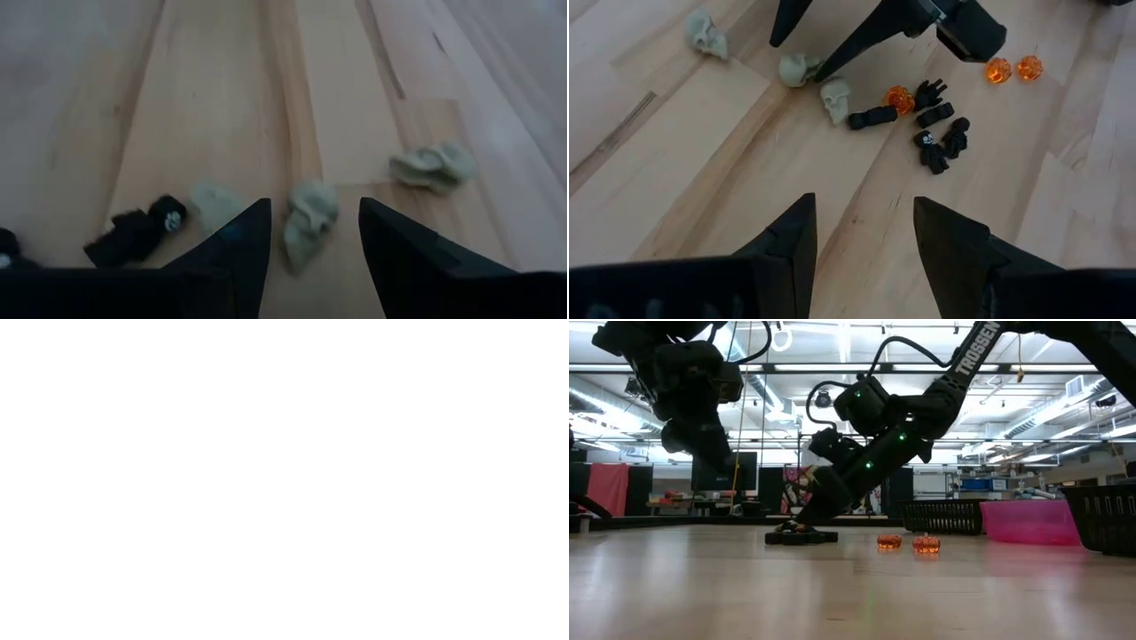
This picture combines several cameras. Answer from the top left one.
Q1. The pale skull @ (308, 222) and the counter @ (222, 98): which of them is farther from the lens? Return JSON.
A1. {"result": "counter"}

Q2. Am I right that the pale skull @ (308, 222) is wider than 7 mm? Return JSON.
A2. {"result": true}

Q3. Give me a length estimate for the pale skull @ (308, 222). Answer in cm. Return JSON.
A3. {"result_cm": 3}

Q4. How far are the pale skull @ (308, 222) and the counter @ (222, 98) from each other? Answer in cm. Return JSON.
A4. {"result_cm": 9}

